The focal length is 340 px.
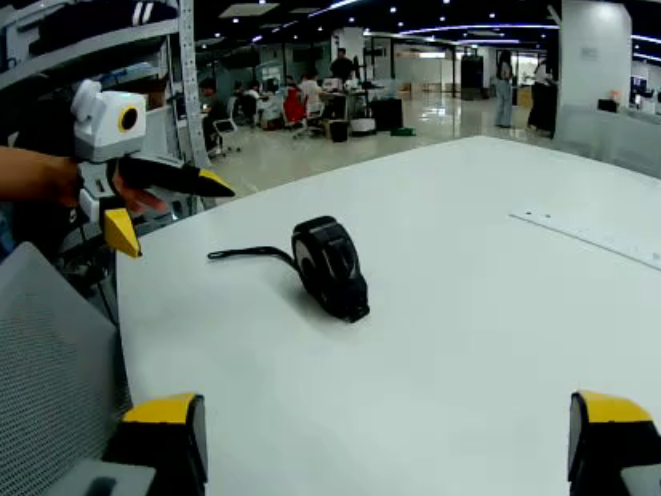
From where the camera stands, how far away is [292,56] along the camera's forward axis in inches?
211.21

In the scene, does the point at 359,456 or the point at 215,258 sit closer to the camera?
the point at 359,456

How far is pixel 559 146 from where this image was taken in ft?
3.197

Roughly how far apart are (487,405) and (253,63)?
6.356 m

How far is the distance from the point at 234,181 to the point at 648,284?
3.345 metres

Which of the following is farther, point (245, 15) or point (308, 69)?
point (308, 69)

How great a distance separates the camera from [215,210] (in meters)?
0.659

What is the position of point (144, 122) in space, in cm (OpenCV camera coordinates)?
(-20.6, -13.0, 30.8)

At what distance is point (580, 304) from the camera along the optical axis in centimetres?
28.7

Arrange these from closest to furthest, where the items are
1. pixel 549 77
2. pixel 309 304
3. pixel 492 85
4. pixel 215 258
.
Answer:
pixel 309 304 → pixel 215 258 → pixel 549 77 → pixel 492 85

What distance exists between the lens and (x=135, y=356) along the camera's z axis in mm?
311

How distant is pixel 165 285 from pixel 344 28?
6088mm

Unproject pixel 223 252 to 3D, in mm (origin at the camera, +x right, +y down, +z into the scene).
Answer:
(-156, 6, 474)

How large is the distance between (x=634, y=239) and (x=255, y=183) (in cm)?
304.6

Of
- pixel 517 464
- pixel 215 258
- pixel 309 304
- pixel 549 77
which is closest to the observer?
pixel 517 464

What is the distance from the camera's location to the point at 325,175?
0.772 m

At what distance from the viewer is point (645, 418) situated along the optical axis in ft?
0.191

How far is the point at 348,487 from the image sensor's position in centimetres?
18.2

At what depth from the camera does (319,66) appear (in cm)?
541.4

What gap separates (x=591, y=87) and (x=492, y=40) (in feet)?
6.410

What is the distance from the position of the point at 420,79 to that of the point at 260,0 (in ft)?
9.801

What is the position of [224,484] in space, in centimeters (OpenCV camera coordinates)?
(-8.2, 16.4, 18.8)

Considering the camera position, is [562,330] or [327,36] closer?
[562,330]
